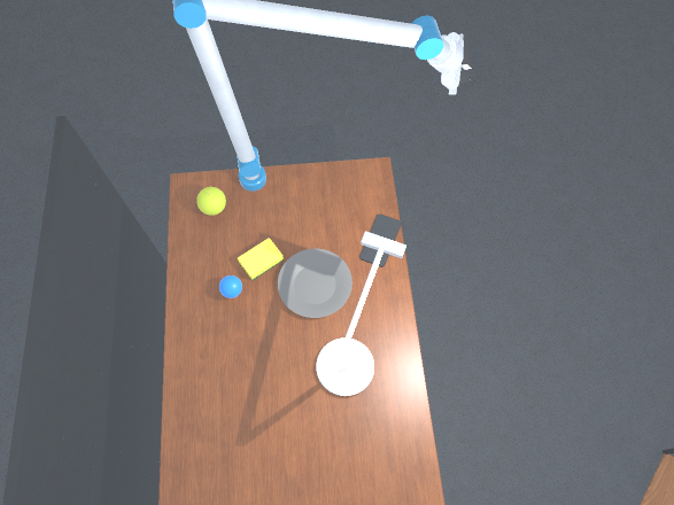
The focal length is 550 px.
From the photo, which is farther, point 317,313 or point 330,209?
point 330,209

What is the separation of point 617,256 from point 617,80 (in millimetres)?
902

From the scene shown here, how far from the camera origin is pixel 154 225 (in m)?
2.239

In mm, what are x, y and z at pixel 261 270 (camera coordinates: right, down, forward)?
(-192, 46, 1389)

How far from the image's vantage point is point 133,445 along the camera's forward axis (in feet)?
5.133

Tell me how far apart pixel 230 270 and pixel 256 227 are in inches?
5.41

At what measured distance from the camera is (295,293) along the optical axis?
4.552 feet

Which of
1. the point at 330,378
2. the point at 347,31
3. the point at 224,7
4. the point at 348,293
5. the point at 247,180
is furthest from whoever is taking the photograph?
the point at 247,180

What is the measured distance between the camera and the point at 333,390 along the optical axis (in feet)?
4.178

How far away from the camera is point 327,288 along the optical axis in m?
1.394

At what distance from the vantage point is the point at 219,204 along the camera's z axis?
1.440 m

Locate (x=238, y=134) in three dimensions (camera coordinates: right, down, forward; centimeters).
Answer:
(-23.5, -27.8, 131.0)

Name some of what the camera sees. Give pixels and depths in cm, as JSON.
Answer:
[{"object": "ball", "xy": [230, 286], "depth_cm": 134.0}, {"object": "sponge", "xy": [261, 258], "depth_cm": 139.9}, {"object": "plate", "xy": [315, 282], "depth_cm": 140.0}]

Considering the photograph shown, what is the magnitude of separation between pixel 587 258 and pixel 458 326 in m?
0.598

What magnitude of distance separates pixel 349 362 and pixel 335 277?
0.737 ft

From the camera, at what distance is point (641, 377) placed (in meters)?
1.994

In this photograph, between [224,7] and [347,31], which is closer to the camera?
[224,7]

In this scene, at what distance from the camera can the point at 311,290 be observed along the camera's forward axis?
1391mm
